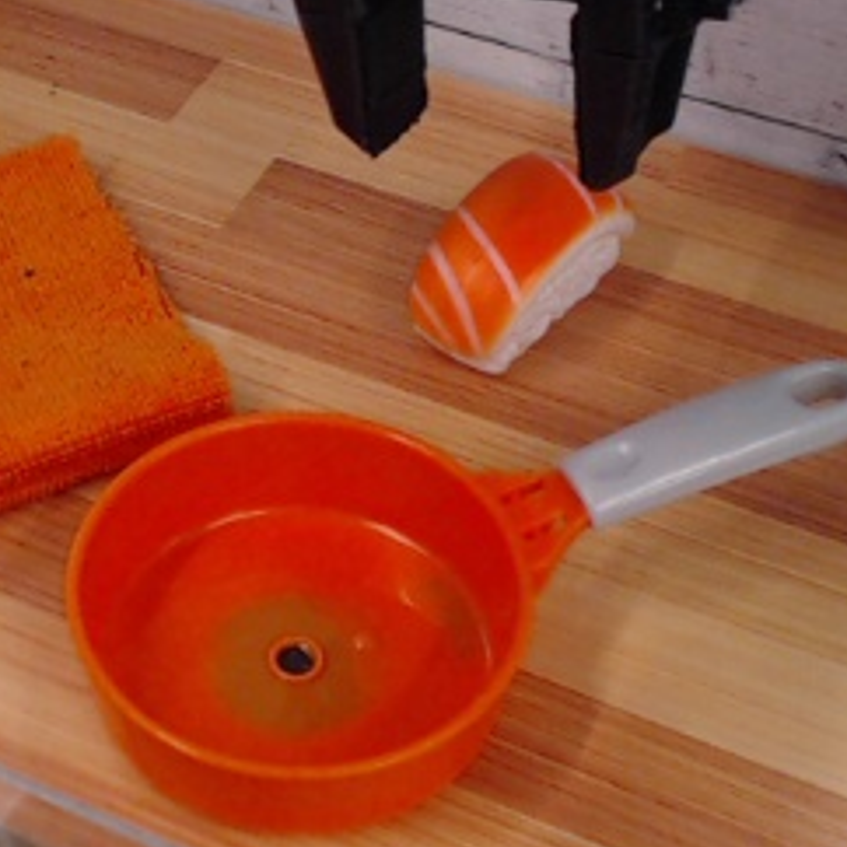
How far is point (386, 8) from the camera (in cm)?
44.5
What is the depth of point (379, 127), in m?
0.453
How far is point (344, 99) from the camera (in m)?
0.447
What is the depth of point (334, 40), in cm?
43.8
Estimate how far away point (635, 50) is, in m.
0.399
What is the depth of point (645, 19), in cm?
39.5
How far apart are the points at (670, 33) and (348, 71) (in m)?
0.069
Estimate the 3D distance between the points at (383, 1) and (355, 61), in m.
0.018
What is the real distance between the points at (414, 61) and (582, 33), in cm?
6.2
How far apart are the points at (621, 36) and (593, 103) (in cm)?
1.7
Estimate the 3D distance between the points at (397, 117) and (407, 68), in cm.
1.1
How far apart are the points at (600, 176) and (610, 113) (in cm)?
1.6
